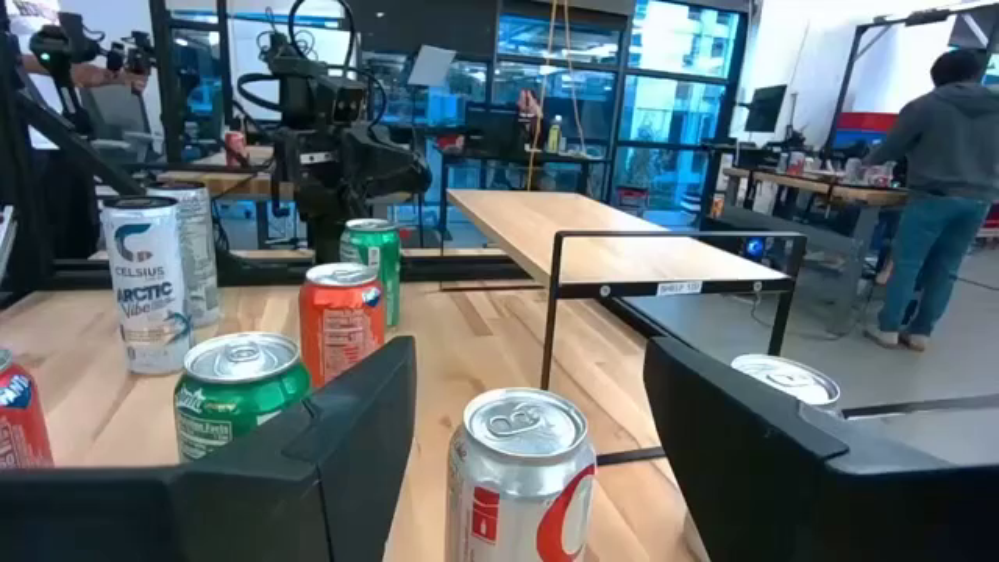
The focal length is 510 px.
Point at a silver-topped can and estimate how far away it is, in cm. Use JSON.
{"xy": [136, 217], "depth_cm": 41.3}
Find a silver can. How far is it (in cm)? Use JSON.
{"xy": [522, 458], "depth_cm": 19.5}
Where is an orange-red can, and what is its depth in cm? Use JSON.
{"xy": [341, 303], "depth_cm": 37.0}
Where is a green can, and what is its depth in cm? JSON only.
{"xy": [244, 380], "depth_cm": 23.4}
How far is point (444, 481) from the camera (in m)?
0.357
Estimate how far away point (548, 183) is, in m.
4.332
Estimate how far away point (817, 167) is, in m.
3.330
